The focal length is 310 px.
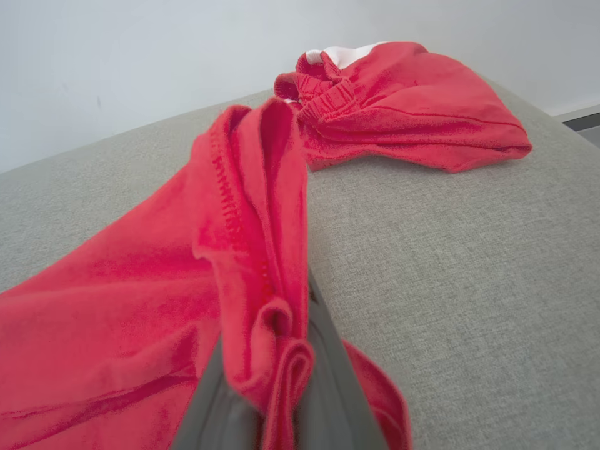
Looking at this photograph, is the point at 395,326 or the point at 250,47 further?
the point at 250,47

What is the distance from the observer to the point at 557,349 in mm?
130

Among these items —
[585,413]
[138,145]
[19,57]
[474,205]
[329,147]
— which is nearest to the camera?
[585,413]

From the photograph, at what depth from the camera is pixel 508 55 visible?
1.859 feet

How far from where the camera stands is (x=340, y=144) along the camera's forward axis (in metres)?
0.226

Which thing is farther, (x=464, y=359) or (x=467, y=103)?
(x=467, y=103)

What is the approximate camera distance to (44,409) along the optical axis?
0.443 feet

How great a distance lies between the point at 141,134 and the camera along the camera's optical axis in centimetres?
35.1

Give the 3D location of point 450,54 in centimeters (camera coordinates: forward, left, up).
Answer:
(55.7, -26.1, 29.6)

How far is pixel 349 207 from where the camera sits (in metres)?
0.203

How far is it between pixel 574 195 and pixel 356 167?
0.135m

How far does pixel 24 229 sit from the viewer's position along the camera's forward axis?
9.52 inches

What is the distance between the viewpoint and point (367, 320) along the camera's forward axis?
15.1cm

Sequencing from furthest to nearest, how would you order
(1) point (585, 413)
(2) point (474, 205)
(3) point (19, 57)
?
1. (3) point (19, 57)
2. (2) point (474, 205)
3. (1) point (585, 413)

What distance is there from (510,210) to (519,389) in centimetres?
10.5

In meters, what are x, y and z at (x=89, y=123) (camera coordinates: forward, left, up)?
(0.518, 0.358, 0.173)

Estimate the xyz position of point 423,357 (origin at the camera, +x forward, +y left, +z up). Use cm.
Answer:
(13.6, -5.6, -6.0)

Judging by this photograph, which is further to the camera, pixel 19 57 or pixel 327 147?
pixel 19 57

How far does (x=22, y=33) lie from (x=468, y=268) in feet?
2.031

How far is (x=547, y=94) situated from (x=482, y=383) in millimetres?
717

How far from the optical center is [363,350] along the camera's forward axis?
0.463 feet

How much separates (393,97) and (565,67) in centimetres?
61.2

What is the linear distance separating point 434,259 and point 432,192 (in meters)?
0.053
